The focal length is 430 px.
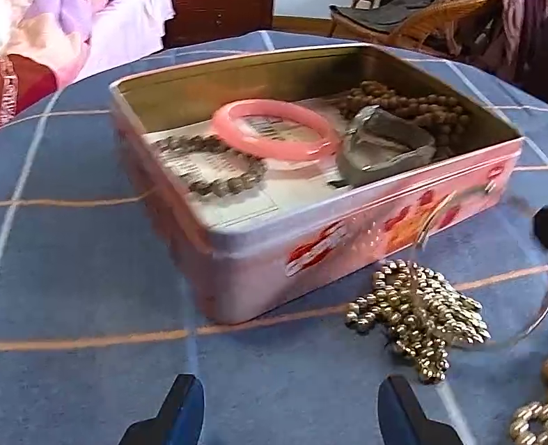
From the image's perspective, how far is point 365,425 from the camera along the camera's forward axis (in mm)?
135

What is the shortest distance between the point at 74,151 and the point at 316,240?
16.7 centimetres

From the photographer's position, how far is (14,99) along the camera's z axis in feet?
1.669

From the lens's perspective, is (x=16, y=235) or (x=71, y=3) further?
(x=71, y=3)

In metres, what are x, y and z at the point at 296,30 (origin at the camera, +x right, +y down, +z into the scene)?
(0.120, -1.126, 2.322)

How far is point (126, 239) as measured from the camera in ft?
0.638

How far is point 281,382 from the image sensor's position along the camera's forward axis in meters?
0.147

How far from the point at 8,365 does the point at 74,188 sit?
10.9 cm

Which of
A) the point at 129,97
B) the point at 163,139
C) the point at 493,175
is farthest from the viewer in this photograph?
the point at 163,139

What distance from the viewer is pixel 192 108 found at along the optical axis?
26.6cm

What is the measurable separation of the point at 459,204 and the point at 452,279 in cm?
4.3

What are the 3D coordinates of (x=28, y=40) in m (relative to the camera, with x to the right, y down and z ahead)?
(-0.427, -0.330, 0.613)

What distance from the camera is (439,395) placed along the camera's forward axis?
0.144 metres

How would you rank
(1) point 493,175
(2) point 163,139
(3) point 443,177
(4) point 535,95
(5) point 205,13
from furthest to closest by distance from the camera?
(5) point 205,13 → (4) point 535,95 → (2) point 163,139 → (1) point 493,175 → (3) point 443,177

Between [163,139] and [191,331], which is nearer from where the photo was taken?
[191,331]

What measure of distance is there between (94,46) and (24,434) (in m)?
0.978

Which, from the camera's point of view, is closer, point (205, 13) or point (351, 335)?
point (351, 335)

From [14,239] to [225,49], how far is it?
0.855ft

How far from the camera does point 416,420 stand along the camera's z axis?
8.7 centimetres

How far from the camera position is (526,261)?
0.670ft

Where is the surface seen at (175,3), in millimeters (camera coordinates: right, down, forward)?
(-492, -1103, 1900)

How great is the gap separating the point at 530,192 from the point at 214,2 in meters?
2.043

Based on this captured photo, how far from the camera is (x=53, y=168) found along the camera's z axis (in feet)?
0.738
